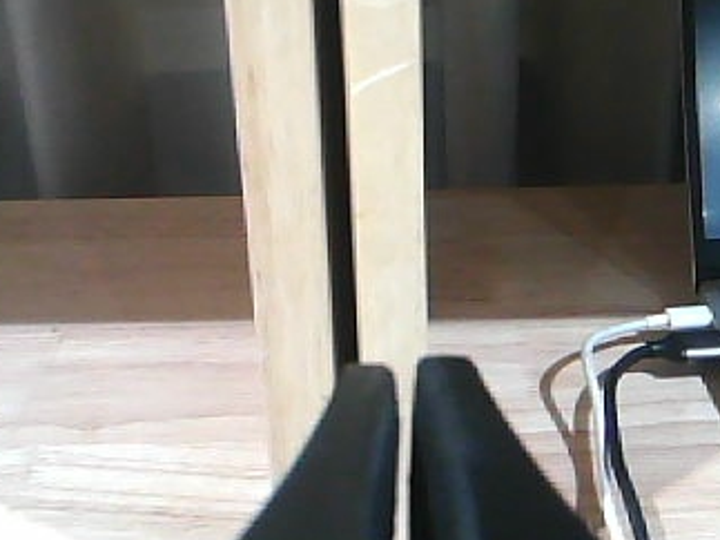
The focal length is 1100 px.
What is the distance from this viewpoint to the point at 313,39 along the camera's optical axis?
223mm

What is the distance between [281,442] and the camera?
27.6cm

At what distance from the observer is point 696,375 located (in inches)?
16.91

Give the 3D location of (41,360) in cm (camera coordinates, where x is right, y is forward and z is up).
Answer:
(-13.1, 47.0, -3.7)

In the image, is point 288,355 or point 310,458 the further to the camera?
point 288,355

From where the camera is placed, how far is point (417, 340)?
0.266 meters

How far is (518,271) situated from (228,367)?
143 millimetres

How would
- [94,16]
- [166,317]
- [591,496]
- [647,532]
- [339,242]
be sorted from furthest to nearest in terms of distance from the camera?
[94,16]
[166,317]
[591,496]
[647,532]
[339,242]

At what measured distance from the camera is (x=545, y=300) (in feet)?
1.595

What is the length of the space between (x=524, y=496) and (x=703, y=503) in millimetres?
303

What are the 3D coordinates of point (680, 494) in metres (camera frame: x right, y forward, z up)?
(0.106, 0.374, -0.074)

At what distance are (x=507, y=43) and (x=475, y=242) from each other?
13.7 centimetres

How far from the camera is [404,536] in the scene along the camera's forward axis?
148mm

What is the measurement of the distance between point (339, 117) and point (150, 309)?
0.279m

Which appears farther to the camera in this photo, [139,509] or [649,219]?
[649,219]

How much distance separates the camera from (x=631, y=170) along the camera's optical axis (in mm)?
646

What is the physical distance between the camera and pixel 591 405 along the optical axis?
417 millimetres

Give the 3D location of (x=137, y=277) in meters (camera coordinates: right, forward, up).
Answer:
(-0.105, 0.530, -0.003)

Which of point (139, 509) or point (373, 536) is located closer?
point (373, 536)

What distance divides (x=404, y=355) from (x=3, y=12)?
46.6cm

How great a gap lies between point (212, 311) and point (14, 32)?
250 millimetres

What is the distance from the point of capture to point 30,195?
0.685 m

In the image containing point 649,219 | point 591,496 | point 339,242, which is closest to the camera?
point 339,242
